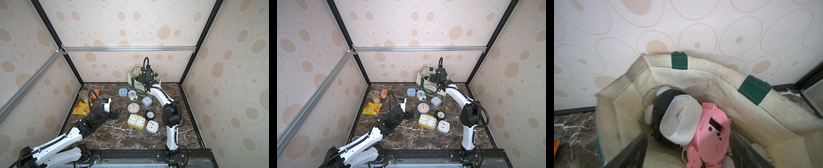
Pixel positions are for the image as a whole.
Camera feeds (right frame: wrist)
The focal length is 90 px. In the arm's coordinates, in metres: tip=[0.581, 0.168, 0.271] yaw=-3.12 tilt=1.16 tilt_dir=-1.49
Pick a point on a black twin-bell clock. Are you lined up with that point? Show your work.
Black twin-bell clock: at (661, 104)
Going straight down, the gripper lands at: (695, 150)
Error right in the picture ~ -0.086 m
Error up in the picture ~ 0.096 m
Picture right, in the arm's axes = (cos(yaw), sin(yaw)) = (cos(-3.12), sin(-3.12)) = (-1.000, -0.022)
Picture up, in the arm's axes = (-sin(yaw), cos(yaw)) = (0.022, -1.000)
Move = error right * picture right + error up * picture up = -0.086 * (-1.000, -0.022) + 0.096 * (0.022, -1.000) = (0.088, -0.094) m
Target = tip + move = (0.581, 0.168) + (0.088, -0.094) = (0.669, 0.074) m
Distance to move = sqrt(0.088**2 + (-0.094)**2) = 0.129 m
Lined up (within 0.02 m)? 0.129 >= 0.02, so no
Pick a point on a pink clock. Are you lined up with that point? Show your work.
Pink clock: at (712, 131)
Going straight down, the gripper lands at: (695, 150)
Error right in the picture ~ 0.039 m
Error up in the picture ~ 0.035 m
Picture right, in the arm's axes = (cos(yaw), sin(yaw)) = (cos(-3.12), sin(-3.12)) = (-1.000, -0.022)
Picture up, in the arm's axes = (-sin(yaw), cos(yaw)) = (0.022, -1.000)
Move = error right * picture right + error up * picture up = 0.039 * (-1.000, -0.022) + 0.035 * (0.022, -1.000) = (-0.038, -0.036) m
Target = tip + move = (0.581, 0.168) + (-0.038, -0.036) = (0.543, 0.132) m
Distance to move = sqrt((-0.038)**2 + (-0.036)**2) = 0.052 m
Lined up (within 0.02 m)? 0.052 >= 0.02, so no
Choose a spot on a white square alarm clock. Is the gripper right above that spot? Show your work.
White square alarm clock: at (680, 117)
Going straight down, the gripper lands at: (695, 150)
Error right in the picture ~ -0.025 m
Error up in the picture ~ 0.048 m
Picture right, in the arm's axes = (cos(yaw), sin(yaw)) = (cos(-3.12), sin(-3.12)) = (-1.000, -0.022)
Picture up, in the arm's axes = (-sin(yaw), cos(yaw)) = (0.022, -1.000)
Move = error right * picture right + error up * picture up = -0.025 * (-1.000, -0.022) + 0.048 * (0.022, -1.000) = (0.026, -0.047) m
Target = tip + move = (0.581, 0.168) + (0.026, -0.047) = (0.607, 0.121) m
Distance to move = sqrt(0.026**2 + (-0.047)**2) = 0.054 m
Lined up (within 0.02 m)? 0.054 >= 0.02, so no
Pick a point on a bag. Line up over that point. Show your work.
Bag: at (699, 75)
Going straight down, the gripper lands at: (695, 150)
Error right in the picture ~ 0.019 m
Error up in the picture ~ 0.144 m
Picture right, in the arm's axes = (cos(yaw), sin(yaw)) = (cos(-3.12), sin(-3.12)) = (-1.000, -0.022)
Picture up, in the arm's axes = (-sin(yaw), cos(yaw)) = (0.022, -1.000)
Move = error right * picture right + error up * picture up = 0.019 * (-1.000, -0.022) + 0.144 * (0.022, -1.000) = (-0.016, -0.144) m
Target = tip + move = (0.581, 0.168) + (-0.016, -0.144) = (0.565, 0.024) m
Distance to move = sqrt((-0.016)**2 + (-0.144)**2) = 0.145 m
Lined up already (within 0.02 m)? 0.145 >= 0.02, so no
